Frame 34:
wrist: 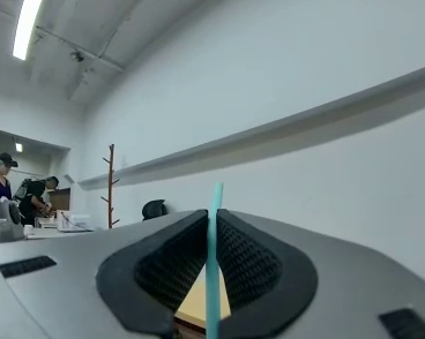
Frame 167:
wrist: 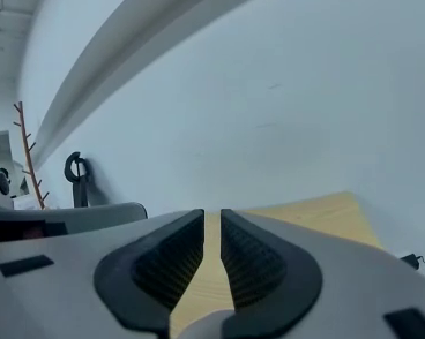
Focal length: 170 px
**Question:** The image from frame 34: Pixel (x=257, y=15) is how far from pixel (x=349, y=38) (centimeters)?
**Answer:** I get 72.4 cm.

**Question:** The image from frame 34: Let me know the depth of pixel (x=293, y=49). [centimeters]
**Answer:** The depth is 82.7 cm.

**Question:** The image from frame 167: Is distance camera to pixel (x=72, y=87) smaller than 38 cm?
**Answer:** No

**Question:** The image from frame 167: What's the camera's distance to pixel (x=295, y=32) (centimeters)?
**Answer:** That's 33.4 cm.

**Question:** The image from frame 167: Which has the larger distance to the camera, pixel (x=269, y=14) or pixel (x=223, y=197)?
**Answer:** Probably pixel (x=223, y=197).

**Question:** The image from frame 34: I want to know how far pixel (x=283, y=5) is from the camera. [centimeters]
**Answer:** About 85.0 cm.

